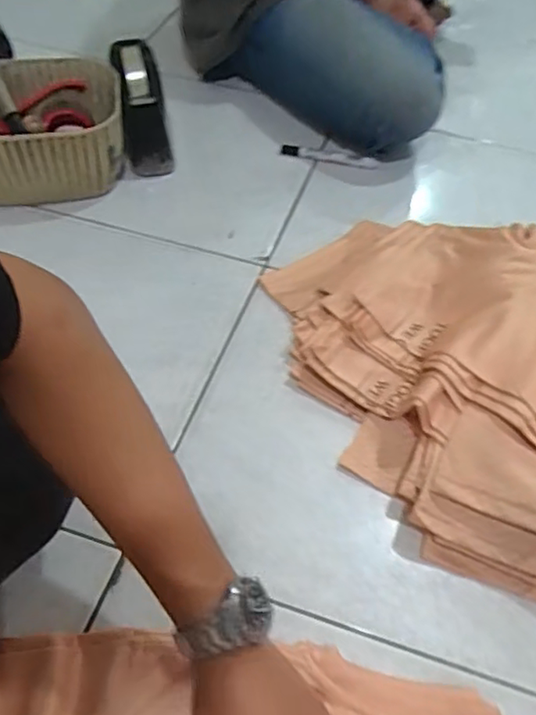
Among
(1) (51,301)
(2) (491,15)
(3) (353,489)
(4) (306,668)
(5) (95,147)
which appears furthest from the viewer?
(2) (491,15)

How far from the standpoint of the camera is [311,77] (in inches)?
36.89

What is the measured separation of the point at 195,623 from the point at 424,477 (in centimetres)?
26.4

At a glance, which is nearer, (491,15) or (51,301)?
(51,301)

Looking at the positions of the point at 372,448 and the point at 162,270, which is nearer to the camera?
the point at 372,448

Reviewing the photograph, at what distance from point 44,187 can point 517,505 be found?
0.677 metres

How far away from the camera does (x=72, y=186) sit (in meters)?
0.805

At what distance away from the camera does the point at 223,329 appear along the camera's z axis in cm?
70.2

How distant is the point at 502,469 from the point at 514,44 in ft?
3.069

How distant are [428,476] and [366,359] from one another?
0.154 meters

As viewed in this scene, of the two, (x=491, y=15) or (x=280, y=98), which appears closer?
(x=280, y=98)

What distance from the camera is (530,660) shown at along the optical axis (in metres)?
0.497

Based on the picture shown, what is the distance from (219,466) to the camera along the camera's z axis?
59.8cm

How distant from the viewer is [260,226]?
2.644 feet

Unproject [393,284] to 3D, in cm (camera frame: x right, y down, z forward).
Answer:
(14.2, -8.2, 68.7)

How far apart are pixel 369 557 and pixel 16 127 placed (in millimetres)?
622

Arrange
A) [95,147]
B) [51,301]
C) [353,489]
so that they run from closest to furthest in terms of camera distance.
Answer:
[51,301]
[353,489]
[95,147]

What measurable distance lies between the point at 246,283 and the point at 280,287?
4.3 centimetres

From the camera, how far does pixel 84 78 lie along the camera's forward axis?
82.0 cm

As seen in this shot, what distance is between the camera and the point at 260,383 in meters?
0.663

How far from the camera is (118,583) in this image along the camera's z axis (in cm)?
52.2

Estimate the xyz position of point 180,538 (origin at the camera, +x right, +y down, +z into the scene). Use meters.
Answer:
(-0.056, 0.117, 0.383)

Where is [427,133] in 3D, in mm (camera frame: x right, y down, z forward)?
(231, -325, 890)
